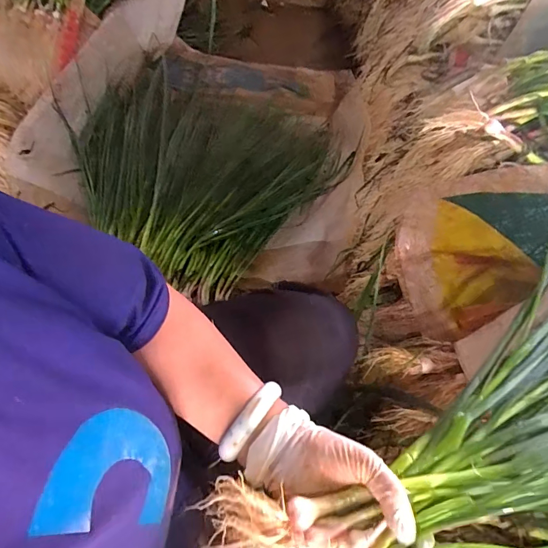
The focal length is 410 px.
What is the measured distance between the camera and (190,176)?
96.7 cm

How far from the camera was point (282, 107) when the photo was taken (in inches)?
46.68

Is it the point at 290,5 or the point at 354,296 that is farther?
the point at 290,5

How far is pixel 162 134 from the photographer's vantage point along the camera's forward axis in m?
1.086

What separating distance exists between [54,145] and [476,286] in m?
0.927

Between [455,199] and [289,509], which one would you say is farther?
[455,199]

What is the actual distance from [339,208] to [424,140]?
35.3cm

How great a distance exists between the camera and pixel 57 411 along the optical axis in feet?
0.758

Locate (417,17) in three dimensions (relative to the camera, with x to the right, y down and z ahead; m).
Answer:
(0.295, -0.526, 0.845)

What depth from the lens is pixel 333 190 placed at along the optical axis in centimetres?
98.3

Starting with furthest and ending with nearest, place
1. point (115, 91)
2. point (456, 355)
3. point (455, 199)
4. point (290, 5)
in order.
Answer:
point (290, 5)
point (115, 91)
point (455, 199)
point (456, 355)

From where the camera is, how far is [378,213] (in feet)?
2.285

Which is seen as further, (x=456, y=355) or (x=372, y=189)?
(x=372, y=189)

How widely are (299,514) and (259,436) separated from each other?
64mm

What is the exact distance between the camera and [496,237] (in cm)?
51.0

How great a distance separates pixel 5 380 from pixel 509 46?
940 mm

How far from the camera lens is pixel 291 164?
3.454 feet

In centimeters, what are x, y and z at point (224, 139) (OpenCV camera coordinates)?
(-13.1, -35.1, 107.5)

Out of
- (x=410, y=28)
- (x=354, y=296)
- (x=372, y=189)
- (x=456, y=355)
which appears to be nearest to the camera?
(x=456, y=355)

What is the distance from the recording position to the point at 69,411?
9.36 inches

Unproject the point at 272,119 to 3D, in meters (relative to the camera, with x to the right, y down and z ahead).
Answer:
(-0.004, -0.418, 1.115)

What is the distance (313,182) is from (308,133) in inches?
8.37

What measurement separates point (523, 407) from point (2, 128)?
1062 mm
